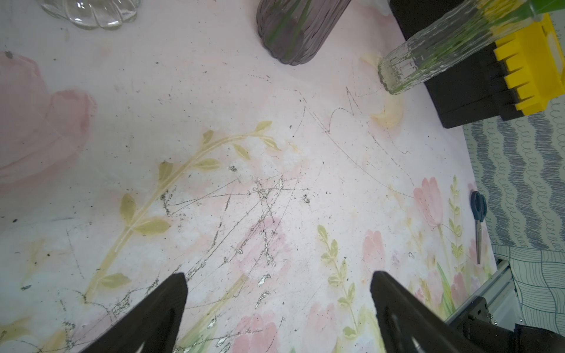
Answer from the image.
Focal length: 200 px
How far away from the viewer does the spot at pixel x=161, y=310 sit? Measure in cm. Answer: About 7.6 cm from the camera.
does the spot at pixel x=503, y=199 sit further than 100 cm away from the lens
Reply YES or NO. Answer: NO.
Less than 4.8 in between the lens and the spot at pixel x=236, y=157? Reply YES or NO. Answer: NO.
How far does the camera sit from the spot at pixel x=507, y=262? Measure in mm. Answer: The camera is 563 mm from the spot at pixel x=507, y=262.
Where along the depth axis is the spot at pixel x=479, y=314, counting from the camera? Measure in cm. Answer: Approximately 42.9 cm.
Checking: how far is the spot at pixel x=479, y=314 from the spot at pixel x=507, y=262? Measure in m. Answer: About 0.258 m apart.
